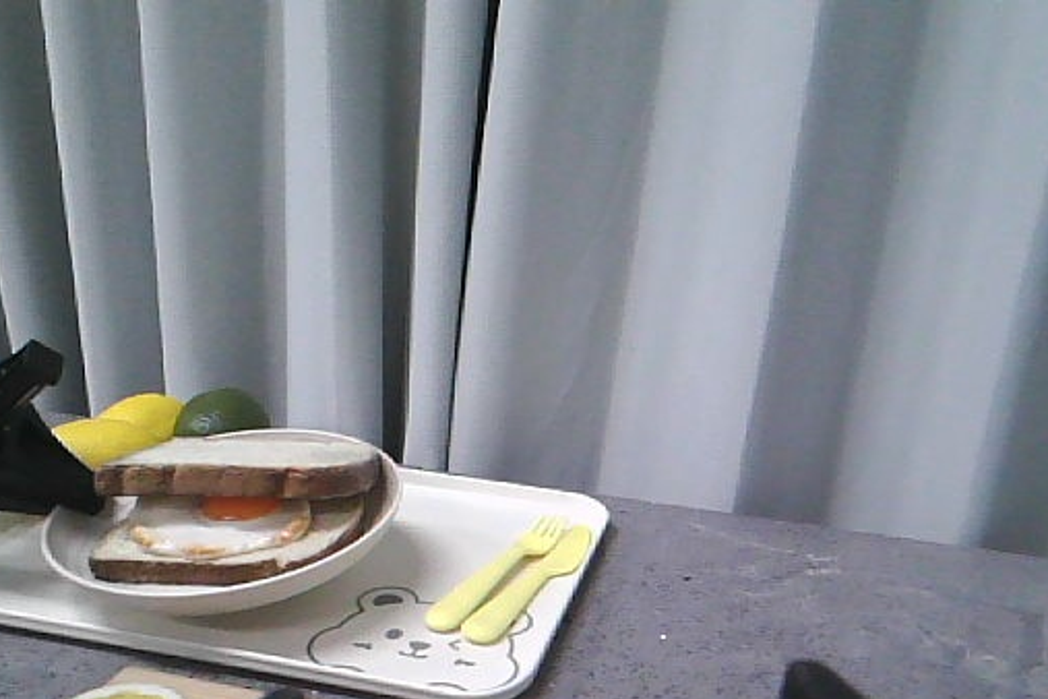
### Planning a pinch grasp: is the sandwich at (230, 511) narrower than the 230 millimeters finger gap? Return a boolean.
true

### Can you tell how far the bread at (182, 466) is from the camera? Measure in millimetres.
562

